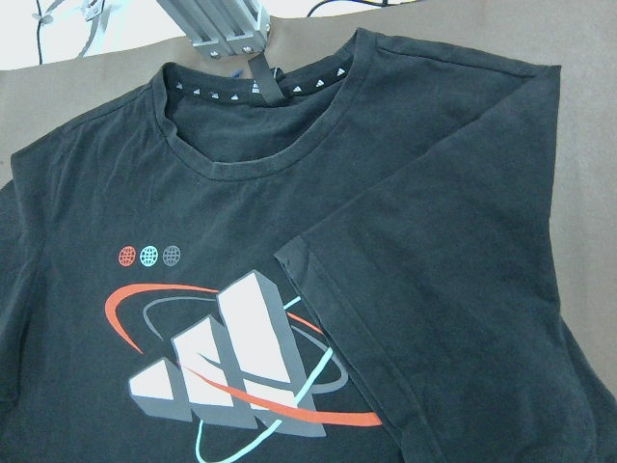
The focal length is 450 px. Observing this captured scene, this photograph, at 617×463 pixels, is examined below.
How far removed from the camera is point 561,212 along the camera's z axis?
0.949 ft

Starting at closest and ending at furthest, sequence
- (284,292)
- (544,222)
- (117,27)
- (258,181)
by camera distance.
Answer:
1. (544,222)
2. (284,292)
3. (258,181)
4. (117,27)

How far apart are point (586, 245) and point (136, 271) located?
341mm

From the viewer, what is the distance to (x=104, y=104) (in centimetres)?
44.4

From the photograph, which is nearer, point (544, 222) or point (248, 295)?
point (544, 222)

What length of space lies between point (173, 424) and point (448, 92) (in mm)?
324

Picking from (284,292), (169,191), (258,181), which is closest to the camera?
(284,292)

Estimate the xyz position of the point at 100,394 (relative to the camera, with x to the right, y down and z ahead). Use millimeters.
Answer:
(-170, 134, 363)

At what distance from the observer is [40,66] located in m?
0.495

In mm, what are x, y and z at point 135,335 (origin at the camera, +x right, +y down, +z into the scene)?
(-144, 87, 368)

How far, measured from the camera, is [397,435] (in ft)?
0.928

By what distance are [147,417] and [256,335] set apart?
110 millimetres

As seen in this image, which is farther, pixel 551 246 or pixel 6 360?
pixel 6 360

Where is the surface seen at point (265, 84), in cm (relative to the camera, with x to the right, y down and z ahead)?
(-3.7, -12.2, 37.4)

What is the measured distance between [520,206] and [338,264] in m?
0.127

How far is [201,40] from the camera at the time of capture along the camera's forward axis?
1.276ft

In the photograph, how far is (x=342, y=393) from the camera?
303mm

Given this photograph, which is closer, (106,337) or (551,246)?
(551,246)

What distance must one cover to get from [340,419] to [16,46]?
2.423 feet

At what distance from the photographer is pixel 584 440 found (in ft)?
0.788

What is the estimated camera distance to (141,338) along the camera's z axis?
14.41 inches

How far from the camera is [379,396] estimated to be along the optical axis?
292mm

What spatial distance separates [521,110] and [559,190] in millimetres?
61
